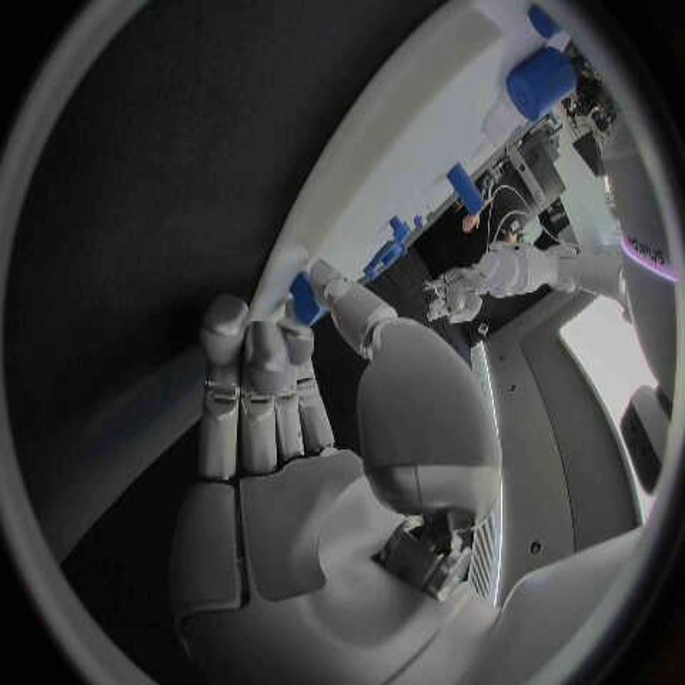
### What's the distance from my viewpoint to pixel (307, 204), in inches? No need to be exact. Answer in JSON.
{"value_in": 3}

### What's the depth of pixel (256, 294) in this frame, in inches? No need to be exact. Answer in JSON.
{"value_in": 4}

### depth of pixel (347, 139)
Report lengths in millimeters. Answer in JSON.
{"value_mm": 52}

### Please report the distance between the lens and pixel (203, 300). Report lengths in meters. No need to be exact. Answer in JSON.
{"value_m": 0.08}

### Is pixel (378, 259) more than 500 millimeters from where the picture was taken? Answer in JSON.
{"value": false}

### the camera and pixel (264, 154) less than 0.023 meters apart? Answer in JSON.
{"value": false}

